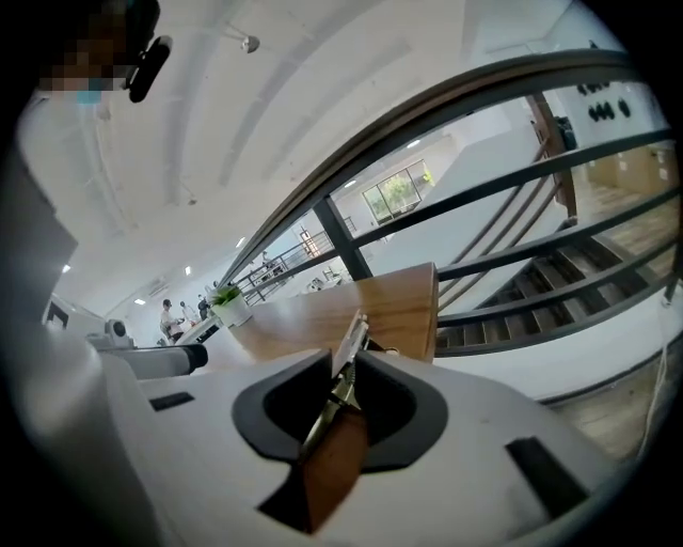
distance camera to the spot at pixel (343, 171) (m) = 0.39
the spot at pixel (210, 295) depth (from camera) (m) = 0.61
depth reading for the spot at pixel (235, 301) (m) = 0.58
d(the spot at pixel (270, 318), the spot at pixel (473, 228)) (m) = 2.03
